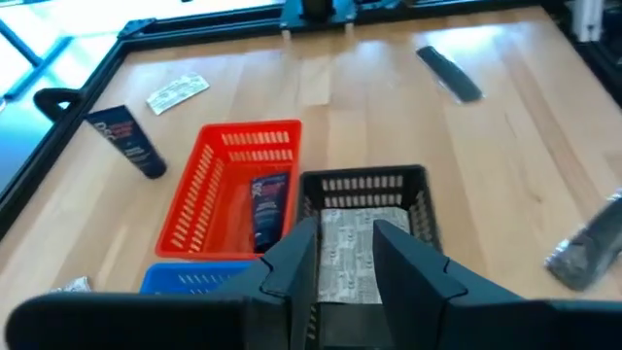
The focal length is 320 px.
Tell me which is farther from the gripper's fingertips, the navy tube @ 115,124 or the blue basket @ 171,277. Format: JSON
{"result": "navy tube"}

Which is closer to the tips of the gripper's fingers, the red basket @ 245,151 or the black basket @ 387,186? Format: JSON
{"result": "black basket"}

